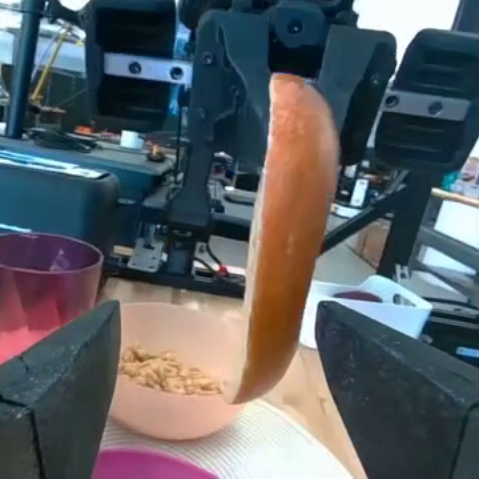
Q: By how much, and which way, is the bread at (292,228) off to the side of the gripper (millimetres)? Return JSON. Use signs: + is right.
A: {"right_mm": 16}
